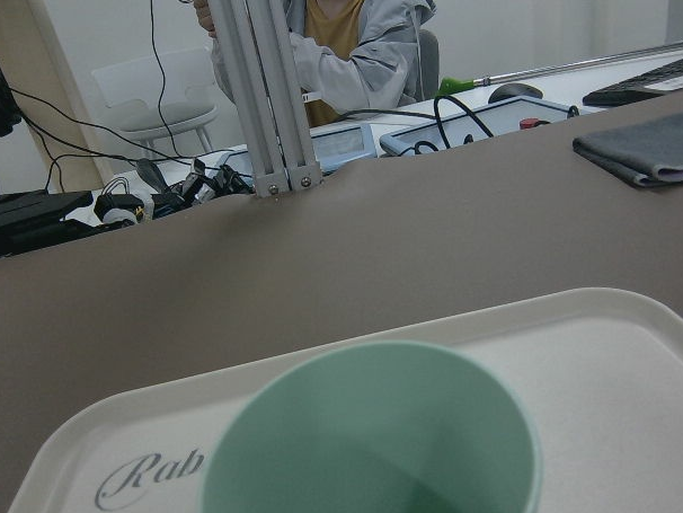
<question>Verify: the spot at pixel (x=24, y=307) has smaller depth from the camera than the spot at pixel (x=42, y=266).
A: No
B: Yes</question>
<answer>B: Yes</answer>
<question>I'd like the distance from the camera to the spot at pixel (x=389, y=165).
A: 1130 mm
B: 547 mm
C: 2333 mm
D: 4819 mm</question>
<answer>B: 547 mm</answer>
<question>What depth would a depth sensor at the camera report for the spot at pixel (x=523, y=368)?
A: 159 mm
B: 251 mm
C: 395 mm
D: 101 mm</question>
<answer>B: 251 mm</answer>
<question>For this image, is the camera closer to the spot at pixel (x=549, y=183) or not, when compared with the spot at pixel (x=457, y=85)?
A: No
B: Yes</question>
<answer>B: Yes</answer>
